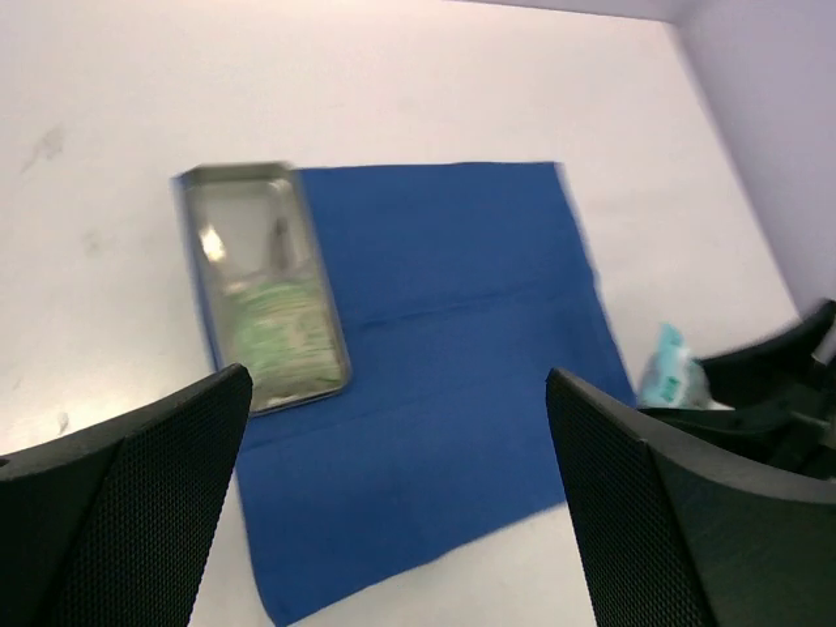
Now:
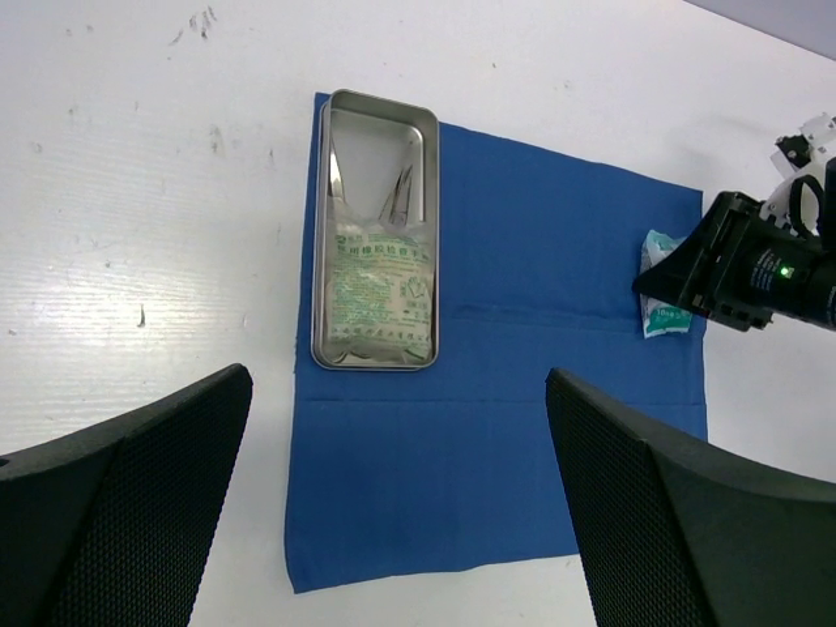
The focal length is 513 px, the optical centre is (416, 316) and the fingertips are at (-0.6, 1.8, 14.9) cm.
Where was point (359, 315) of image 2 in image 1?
[265, 359]
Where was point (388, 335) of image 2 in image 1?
[296, 369]
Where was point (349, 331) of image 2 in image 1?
[260, 376]
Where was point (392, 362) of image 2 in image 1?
[311, 392]
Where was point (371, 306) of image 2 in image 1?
[273, 348]
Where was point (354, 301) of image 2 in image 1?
[257, 348]
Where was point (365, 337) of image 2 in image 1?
[275, 378]
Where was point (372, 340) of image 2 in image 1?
[283, 378]
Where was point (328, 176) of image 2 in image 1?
[202, 247]
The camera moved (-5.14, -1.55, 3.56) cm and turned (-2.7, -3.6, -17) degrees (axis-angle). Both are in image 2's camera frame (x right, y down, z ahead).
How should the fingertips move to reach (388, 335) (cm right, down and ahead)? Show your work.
Match in image 1: (296, 369)
Lens distortion: small
Without the rotation = (296, 369) rotated by (2.7, 3.6, 17) degrees = (323, 312)
Disparity in x = 323 − 388 = -65 px
Pixels from centre = 323 − 416 = -93 px
Depth = (focal length × move right − pixels from centre × move ahead) ÷ disparity = (513 × (-5.14) − (-93) × 3.56) ÷ (-65) = (-2636.82 − (-331.08)) ÷ (-65) = -2305.74 ÷ (-65) = 35.5 cm
Right of the camera = (x − centre x) × depth ÷ focal length = (388 − 416) × 35.5 ÷ 513 = -1.9 cm
Down from the camera = (y − centre y) × depth ÷ focal length = (335 − 316) × 35.5 ÷ 513 = 1.3 cm
Offset = (right, down, depth) − fingertips = (-1.9, 1.3, 35.5) − (-0.6, 1.8, 14.9) = (-1.3, -0.5, 20.6) cm
Would closing now pinch that exact spot? no
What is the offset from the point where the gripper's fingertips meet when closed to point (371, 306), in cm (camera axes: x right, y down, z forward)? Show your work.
Match in image 1: (273, 348)
Lens distortion: small
Without the rotation = (273, 348) rotated by (2.7, 3.6, 17) degrees = (307, 286)
Disparity in x = 307 − 371 = -64 px
Pixels from centre = 307 − 416 = -109 px
Depth = (focal length × move right − pixels from centre × move ahead) ÷ disparity = (513 × (-5.14) − (-109) × 3.56) ÷ (-64) = (-2636.82 − (-388.04)) ÷ (-64) = -2248.78 ÷ (-64) = 35.1 cm
Right of the camera = (x − centre x) × depth ÷ focal length = (371 − 416) × 35.1 ÷ 513 = -3.1 cm
Down from the camera = (y − centre y) × depth ÷ focal length = (306 − 316) × 35.1 ÷ 513 = -0.7 cm
Offset = (right, down, depth) − fingertips = (-3.1, -0.7, 35.1) − (-0.6, 1.8, 14.9) = (-2.5, -2.5, 20.2) cm
Would closing now pinch that exact spot? no
